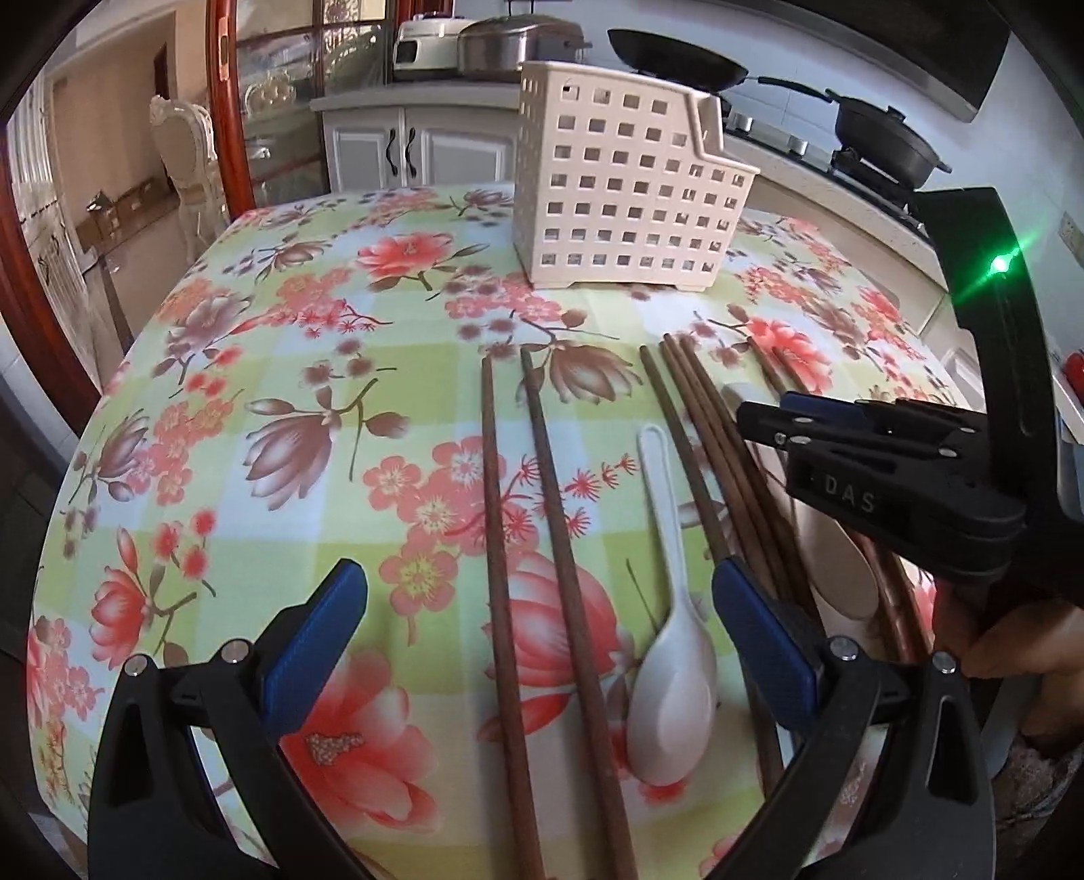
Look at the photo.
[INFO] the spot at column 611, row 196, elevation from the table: 7.1 cm
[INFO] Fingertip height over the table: 2.5 cm
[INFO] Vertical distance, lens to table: 14.9 cm
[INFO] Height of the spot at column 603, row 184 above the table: 7.9 cm
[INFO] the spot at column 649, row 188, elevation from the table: 7.9 cm
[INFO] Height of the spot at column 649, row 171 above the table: 9.1 cm
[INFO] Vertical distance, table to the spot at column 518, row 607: 0.0 cm
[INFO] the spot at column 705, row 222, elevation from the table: 6.0 cm
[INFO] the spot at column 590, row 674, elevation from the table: 0.0 cm
